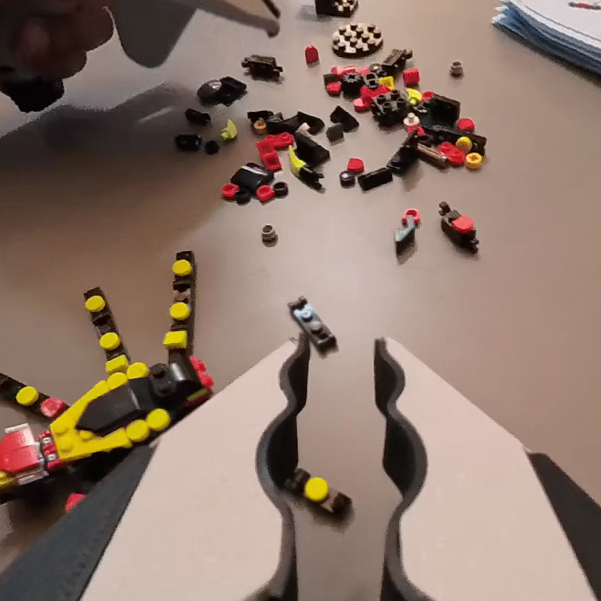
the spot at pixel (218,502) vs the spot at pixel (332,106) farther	The spot at pixel (332,106).
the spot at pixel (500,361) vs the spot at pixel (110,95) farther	The spot at pixel (110,95).
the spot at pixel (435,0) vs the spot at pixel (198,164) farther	The spot at pixel (435,0).
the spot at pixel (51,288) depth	278mm.
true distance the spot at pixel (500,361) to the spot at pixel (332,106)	189mm.
